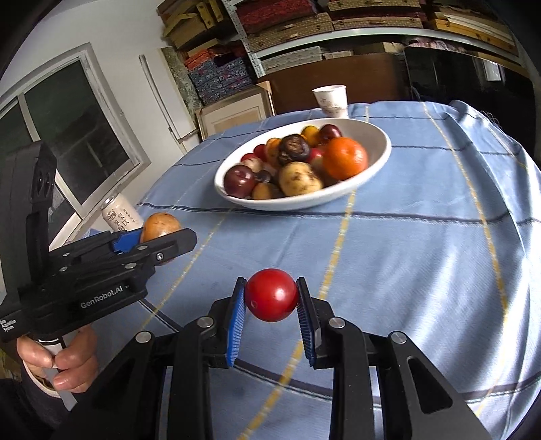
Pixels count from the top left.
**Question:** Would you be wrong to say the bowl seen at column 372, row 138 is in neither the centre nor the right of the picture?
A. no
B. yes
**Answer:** B.

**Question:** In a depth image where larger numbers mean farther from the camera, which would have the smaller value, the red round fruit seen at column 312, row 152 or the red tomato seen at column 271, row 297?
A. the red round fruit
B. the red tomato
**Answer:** B.

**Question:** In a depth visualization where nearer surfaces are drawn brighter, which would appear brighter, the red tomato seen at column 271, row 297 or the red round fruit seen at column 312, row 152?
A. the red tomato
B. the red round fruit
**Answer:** A.

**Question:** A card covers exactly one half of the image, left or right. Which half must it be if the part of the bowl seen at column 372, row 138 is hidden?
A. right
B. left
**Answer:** A.

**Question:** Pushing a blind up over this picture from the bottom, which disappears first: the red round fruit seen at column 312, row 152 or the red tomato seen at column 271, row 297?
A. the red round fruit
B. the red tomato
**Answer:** B.

